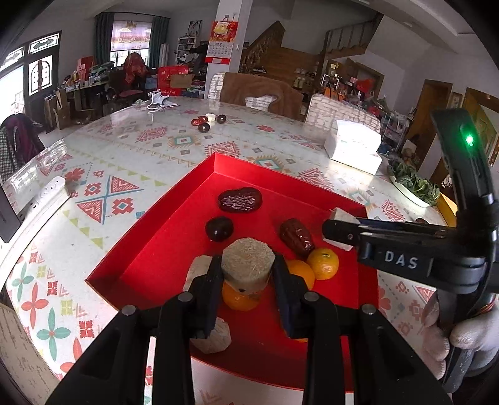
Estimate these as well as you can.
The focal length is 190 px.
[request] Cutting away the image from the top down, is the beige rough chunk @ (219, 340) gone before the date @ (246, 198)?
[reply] no
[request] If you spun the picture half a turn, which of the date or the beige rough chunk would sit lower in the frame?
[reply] the date
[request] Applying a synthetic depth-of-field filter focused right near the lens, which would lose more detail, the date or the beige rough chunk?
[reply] the date
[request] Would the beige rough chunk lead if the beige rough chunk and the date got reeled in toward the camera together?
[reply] yes
